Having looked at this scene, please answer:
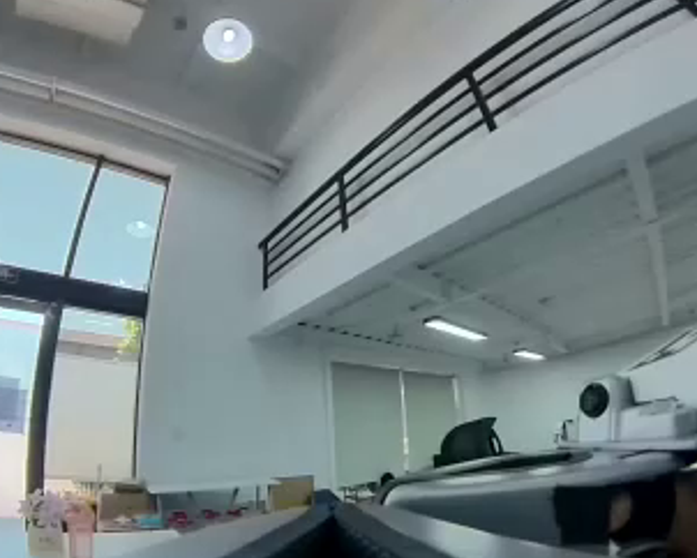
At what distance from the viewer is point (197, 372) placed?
3.401 metres

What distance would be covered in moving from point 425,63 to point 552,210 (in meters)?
1.844

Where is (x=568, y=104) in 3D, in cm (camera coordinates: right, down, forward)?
(126.5, -104.6, 179.9)

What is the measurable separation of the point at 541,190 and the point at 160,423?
3.722 m

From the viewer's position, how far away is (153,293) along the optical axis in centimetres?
342.3

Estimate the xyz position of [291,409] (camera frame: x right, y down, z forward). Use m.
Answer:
(-0.683, 1.569, 3.944)

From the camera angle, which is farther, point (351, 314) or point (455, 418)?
point (455, 418)

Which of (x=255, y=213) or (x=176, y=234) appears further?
(x=255, y=213)

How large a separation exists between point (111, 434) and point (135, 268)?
6.146ft

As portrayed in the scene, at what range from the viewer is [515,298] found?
3906 millimetres

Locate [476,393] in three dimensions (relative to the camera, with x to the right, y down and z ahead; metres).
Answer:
(2.522, 2.156, 6.300)

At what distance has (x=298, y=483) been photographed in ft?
11.543

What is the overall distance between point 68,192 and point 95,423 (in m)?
2.654

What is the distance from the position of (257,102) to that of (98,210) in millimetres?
2538

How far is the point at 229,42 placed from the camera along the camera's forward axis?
10.795ft

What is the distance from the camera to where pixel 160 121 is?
3.768 metres

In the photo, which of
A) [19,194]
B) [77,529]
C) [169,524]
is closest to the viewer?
[77,529]

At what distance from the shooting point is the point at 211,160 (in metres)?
4.558

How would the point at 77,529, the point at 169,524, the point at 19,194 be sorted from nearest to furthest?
the point at 77,529 → the point at 169,524 → the point at 19,194

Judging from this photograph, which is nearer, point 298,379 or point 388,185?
point 388,185

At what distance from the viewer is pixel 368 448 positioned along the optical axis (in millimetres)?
4551

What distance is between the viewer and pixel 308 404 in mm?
4129

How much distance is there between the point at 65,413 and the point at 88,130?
3.257 metres
